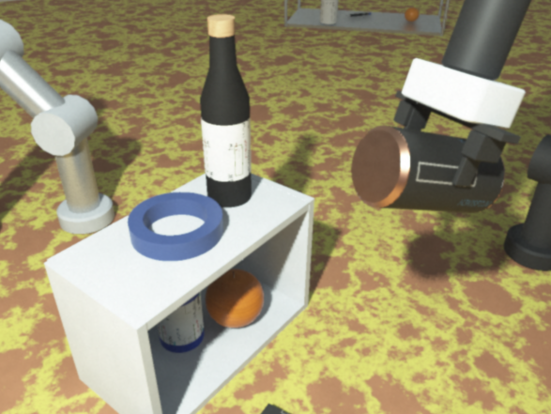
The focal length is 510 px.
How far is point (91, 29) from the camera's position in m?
2.185

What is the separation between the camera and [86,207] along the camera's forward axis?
3.069 ft

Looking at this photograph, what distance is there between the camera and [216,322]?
2.448 feet

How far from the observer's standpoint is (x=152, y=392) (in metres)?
0.541

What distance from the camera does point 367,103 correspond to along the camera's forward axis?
149.5 centimetres

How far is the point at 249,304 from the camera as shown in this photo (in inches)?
27.50

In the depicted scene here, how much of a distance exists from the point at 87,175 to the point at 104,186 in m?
0.182

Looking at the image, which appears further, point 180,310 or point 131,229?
point 180,310

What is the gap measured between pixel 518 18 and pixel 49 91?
72.4 centimetres

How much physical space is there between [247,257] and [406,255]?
0.288 metres

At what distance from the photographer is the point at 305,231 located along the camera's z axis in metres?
0.706

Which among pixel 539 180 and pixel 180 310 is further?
pixel 539 180

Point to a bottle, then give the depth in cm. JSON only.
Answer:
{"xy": [225, 119], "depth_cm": 59.7}

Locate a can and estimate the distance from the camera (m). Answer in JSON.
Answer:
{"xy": [420, 173], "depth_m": 0.389}

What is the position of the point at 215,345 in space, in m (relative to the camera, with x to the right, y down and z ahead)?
(-0.084, 0.193, 0.709)

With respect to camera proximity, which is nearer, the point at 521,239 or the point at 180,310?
the point at 180,310

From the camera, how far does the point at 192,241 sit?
565 millimetres

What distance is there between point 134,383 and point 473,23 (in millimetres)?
474

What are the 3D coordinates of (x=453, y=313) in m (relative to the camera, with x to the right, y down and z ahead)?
(0.272, 0.162, 0.785)
